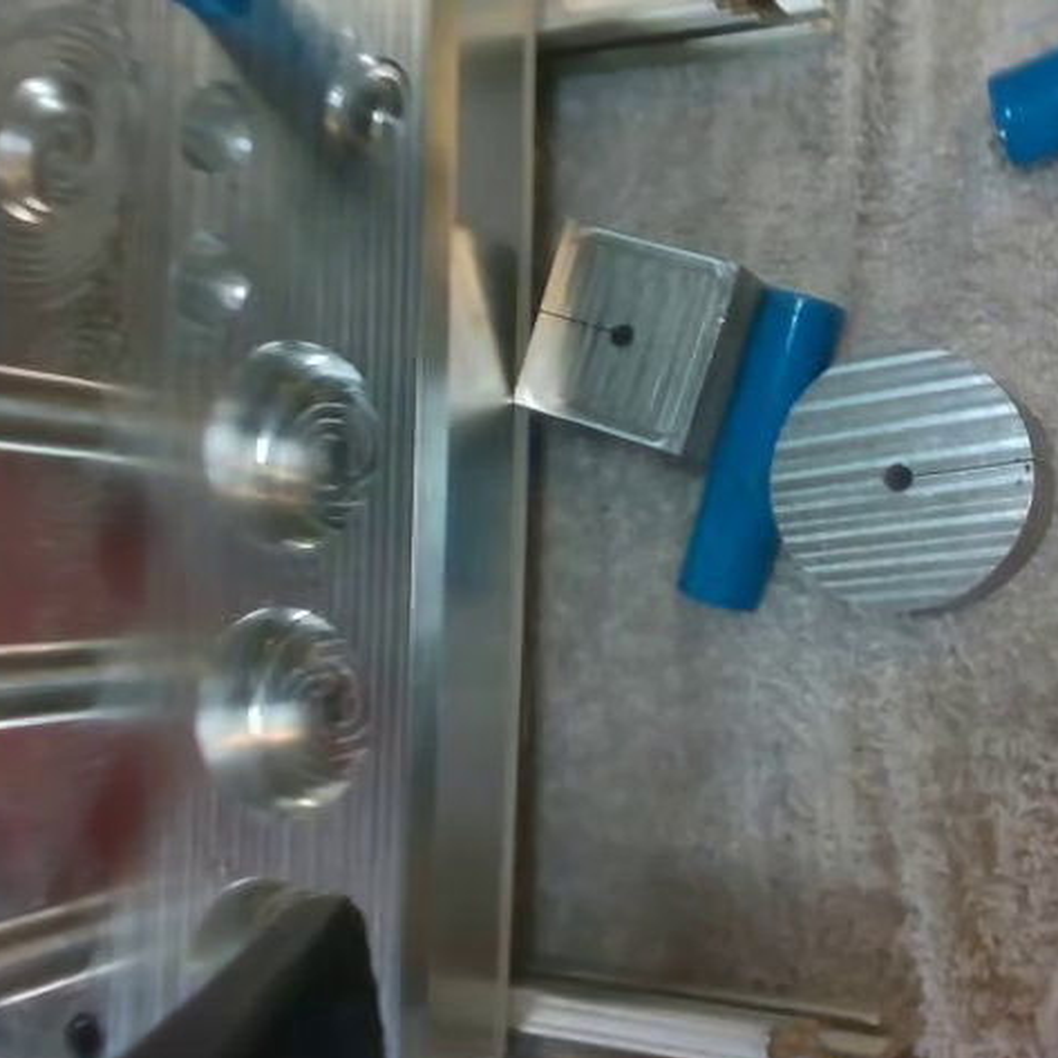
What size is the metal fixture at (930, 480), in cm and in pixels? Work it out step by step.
True size ≈ 5.0 cm
Endpoints: (772, 499), (1040, 467)
Apparent size = sqrt((1040 - 772)^2 + (499 - 467)^2) = 270 px
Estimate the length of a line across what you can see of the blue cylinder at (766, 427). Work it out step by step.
True size ≈ 6.4 cm
Endpoints: (715, 606), (804, 296)
Apparent size = sqrt((804 - 715)^2 + (606 - 296)^2) = 323 px
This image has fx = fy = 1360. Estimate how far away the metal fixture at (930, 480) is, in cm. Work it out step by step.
Depth = focal length * true size / apparent size = 1360 * 5.0 / 270 = 25.2 cm
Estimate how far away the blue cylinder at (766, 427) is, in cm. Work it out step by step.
Depth = focal length * true size / apparent size = 1360 * 6.4 / 323 = 26.9 cm
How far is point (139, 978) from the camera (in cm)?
27.8
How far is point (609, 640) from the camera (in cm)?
30.3
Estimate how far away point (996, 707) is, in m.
0.270
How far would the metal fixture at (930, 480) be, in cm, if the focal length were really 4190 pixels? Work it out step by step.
Depth = focal length * true size / apparent size = 4190 * 5.0 / 270 = 77.6 cm
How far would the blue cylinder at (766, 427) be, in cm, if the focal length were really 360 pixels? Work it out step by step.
Depth = focal length * true size / apparent size = 360 * 6.4 / 323 = 7.1 cm
